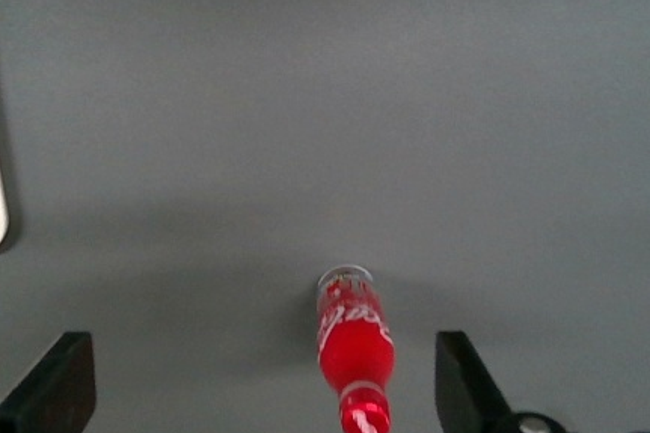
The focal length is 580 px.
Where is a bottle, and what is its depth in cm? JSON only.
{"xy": [356, 352], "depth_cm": 36.2}
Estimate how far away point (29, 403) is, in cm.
10.9
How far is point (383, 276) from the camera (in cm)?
49.5
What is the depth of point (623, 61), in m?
0.47
